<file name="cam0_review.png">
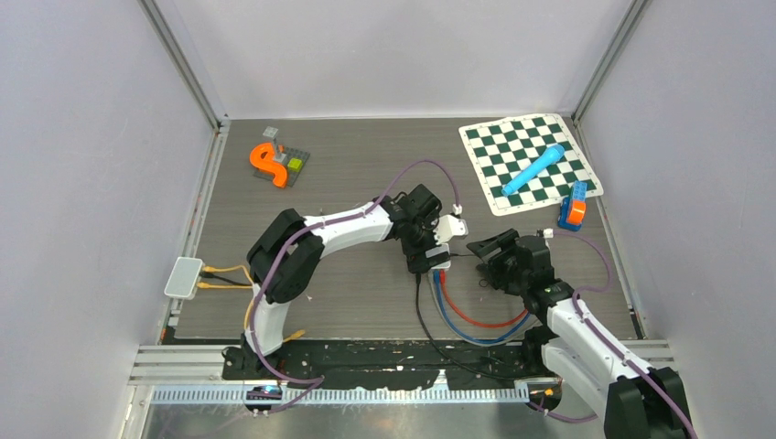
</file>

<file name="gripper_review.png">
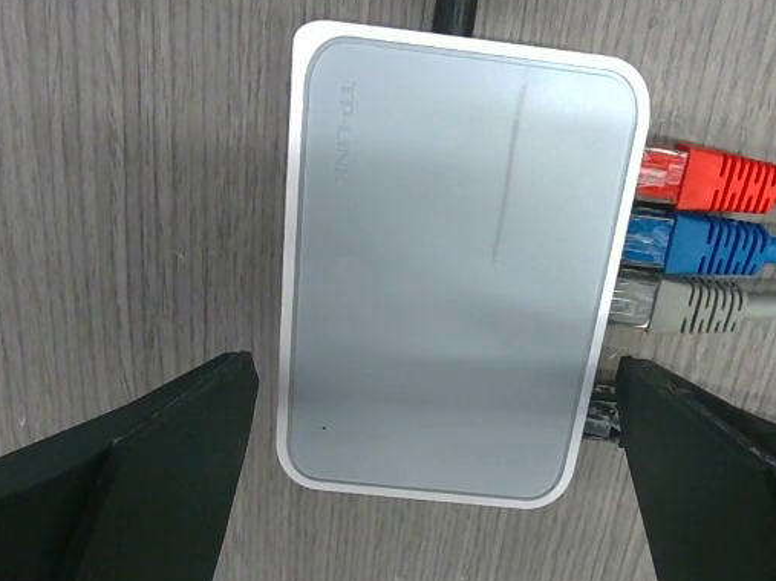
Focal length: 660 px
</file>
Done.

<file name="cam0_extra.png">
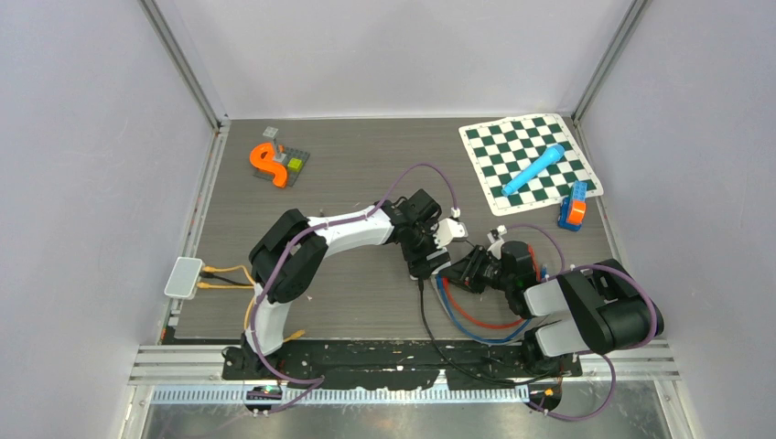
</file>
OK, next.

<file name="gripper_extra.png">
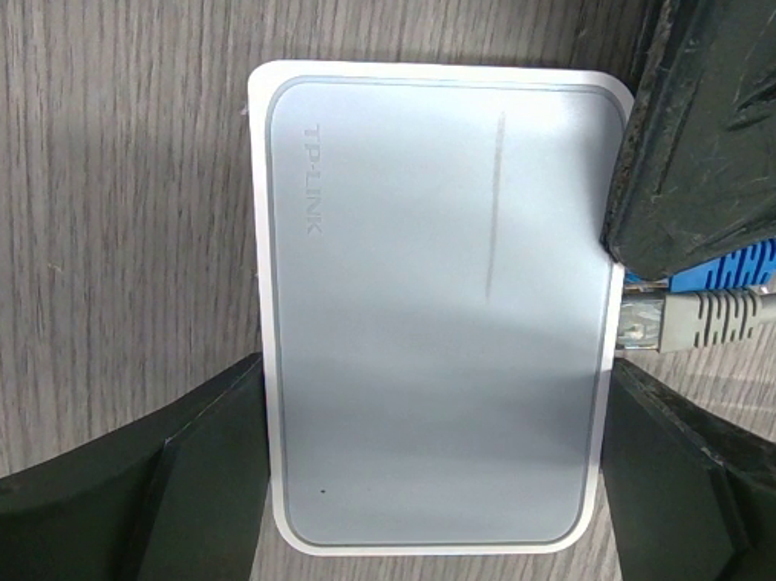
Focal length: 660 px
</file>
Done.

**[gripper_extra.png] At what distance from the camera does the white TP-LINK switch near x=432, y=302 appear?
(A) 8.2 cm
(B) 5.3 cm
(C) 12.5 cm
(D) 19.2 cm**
C

